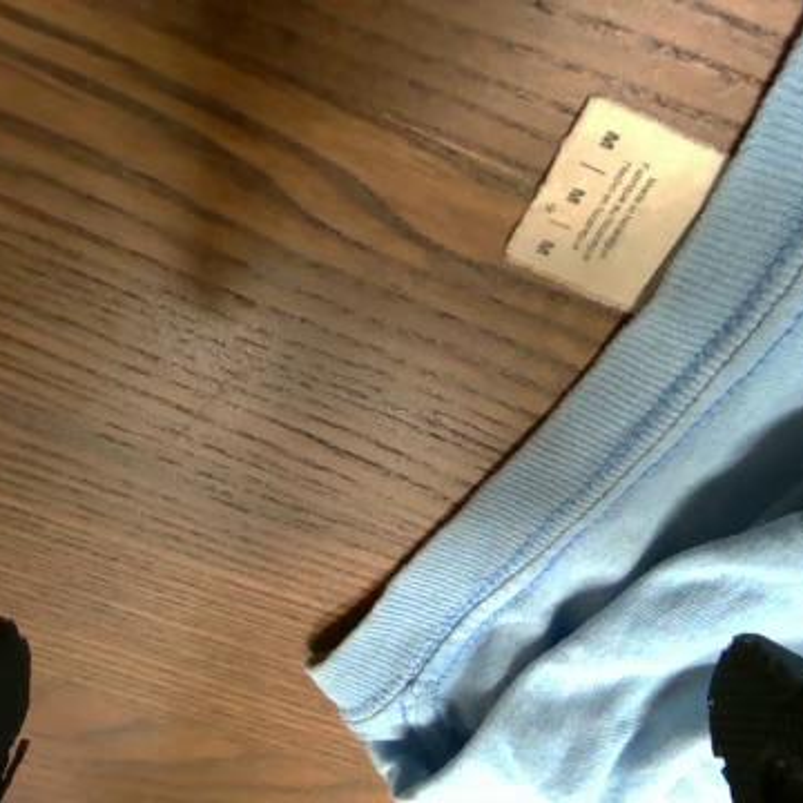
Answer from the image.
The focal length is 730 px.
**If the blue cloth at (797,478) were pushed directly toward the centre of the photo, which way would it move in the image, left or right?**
left

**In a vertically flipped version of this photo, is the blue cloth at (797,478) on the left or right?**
right

